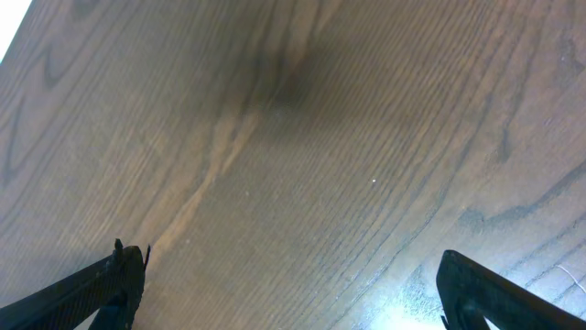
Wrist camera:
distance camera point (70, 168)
0.344 m
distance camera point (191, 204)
0.293 m
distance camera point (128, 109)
0.320 m
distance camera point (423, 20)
0.235 m
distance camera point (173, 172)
0.300 m
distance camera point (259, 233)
0.271 m
